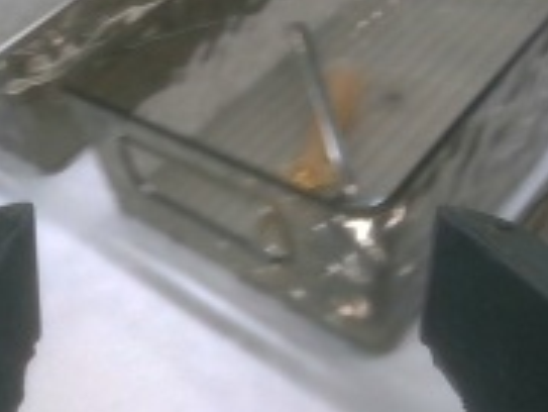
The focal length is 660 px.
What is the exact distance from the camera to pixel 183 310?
0.880ft

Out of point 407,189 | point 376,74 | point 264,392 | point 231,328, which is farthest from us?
point 376,74

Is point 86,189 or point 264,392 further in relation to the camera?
point 86,189

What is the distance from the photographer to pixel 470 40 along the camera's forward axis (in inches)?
14.32

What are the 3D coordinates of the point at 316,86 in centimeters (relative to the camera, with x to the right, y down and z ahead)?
(1.9, -5.8, 32.8)

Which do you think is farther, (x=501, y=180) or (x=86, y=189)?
(x=86, y=189)

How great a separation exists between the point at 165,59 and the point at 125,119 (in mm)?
79

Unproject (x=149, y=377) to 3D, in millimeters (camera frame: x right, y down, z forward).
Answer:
(-48, 66, 248)

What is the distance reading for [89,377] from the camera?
25.1 cm

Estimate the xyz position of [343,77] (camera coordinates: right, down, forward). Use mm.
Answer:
(33, -64, 335)

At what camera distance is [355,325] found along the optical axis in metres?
0.234

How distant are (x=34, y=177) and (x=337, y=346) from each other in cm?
19.2

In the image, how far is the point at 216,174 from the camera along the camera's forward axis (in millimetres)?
219

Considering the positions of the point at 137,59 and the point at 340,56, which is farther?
the point at 340,56

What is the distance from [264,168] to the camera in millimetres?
319

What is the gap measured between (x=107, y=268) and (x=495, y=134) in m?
0.166

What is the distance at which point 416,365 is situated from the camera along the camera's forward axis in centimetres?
23.9

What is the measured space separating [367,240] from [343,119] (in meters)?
0.134

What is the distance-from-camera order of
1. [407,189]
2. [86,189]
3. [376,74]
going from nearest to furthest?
[407,189], [86,189], [376,74]

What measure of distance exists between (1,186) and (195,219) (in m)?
0.142

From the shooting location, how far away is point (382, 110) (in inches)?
13.19

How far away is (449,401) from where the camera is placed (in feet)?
0.750
